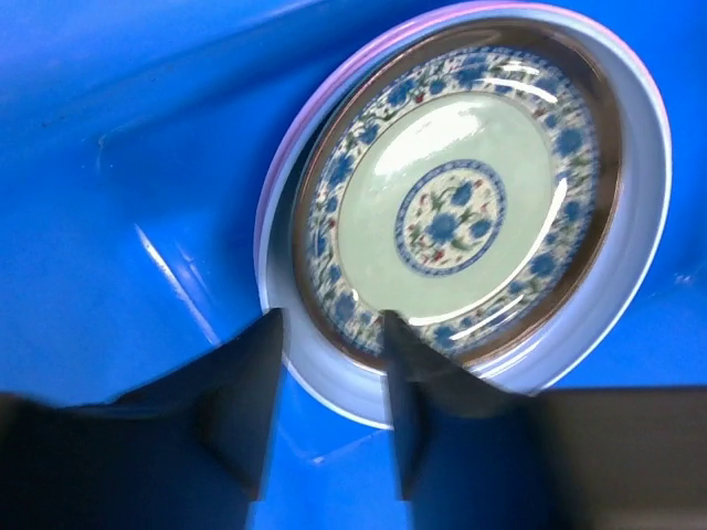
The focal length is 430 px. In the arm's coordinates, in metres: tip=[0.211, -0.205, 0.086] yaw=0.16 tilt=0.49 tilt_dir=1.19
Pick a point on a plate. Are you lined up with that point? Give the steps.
Plate: at (460, 182)
Spot straight below the gripper: (320, 275)
Offset right in the picture ~ 0.063 m
Offset up in the picture ~ 0.032 m
Picture right, in the arm's axes = (cos(yaw), sin(yaw)) = (cos(0.16), sin(0.16)) = (0.987, 0.159)
Picture up, in the arm's axes = (-sin(yaw), cos(yaw)) = (-0.159, 0.987)
Move = offset right * picture right + offset up * picture up = 0.063 * (0.987, 0.159) + 0.032 * (-0.159, 0.987) = (0.057, 0.042) m
New position = tip + move = (0.211, -0.205) + (0.057, 0.042) = (0.268, -0.163) m
Distance to move = sqrt(0.057**2 + 0.042**2) = 0.071 m
Lined up (within 0.02 m)? 0.071 >= 0.02, so no
